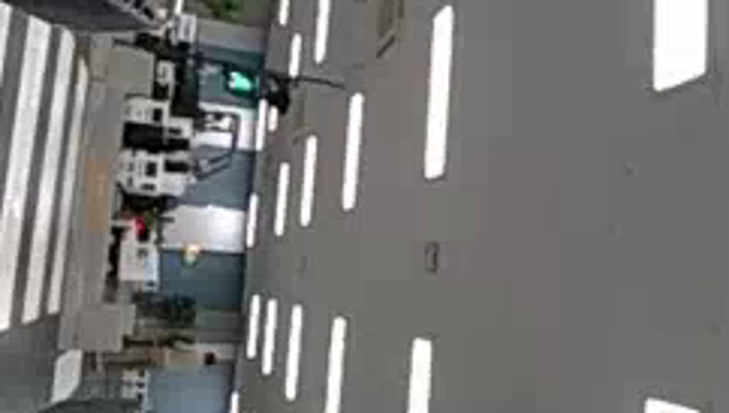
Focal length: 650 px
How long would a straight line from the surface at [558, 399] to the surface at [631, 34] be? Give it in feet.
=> 5.3
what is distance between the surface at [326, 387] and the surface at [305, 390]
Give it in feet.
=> 2.8
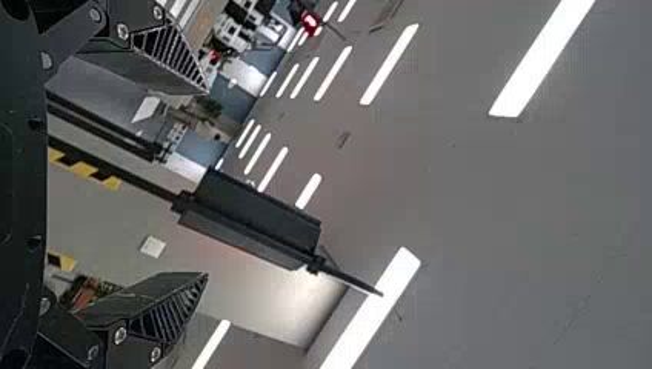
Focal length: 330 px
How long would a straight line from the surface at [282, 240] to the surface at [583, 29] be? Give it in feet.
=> 7.5
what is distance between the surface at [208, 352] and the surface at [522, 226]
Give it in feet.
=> 14.4
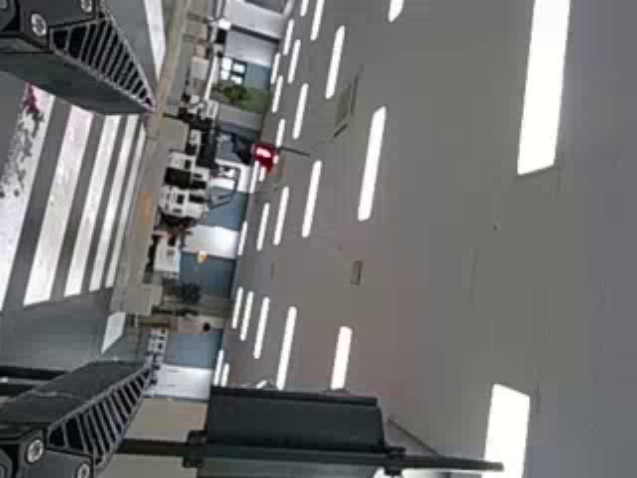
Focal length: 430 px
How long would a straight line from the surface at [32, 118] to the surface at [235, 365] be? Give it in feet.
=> 24.0
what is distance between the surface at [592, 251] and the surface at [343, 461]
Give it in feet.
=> 4.6
